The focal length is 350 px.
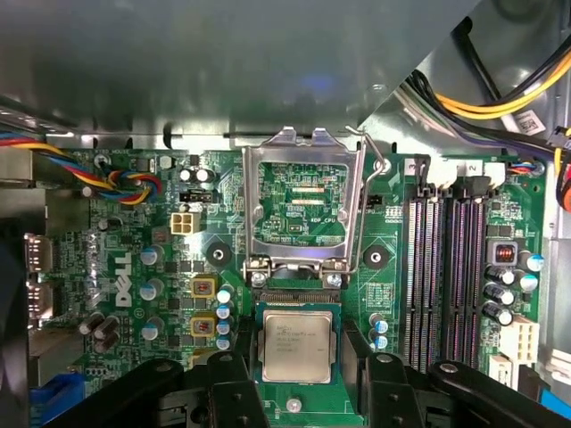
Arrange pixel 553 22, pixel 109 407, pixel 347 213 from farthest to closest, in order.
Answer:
pixel 553 22 > pixel 347 213 > pixel 109 407

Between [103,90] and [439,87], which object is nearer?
[103,90]

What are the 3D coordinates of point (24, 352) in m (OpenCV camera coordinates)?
(-0.090, 0.046, 0.121)

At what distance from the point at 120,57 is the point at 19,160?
92 millimetres

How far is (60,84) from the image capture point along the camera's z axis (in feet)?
0.327

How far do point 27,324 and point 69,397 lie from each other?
0.063 meters

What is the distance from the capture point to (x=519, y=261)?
0.542 feet

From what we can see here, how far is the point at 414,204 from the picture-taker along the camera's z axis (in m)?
0.164

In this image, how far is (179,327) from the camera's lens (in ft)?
0.563

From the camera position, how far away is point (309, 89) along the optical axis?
102mm

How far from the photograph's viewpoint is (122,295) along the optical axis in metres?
0.171

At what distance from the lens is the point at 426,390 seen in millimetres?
106

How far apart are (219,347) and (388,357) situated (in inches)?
3.36

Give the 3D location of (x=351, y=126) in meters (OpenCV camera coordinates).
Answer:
(0.029, -0.040, 0.148)

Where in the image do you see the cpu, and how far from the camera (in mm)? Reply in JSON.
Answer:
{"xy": [295, 344], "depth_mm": 154}

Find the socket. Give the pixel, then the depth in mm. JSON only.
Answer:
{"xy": [293, 299], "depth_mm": 160}

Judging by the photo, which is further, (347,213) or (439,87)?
(439,87)

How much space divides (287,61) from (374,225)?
0.104 m

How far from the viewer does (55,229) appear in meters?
0.145
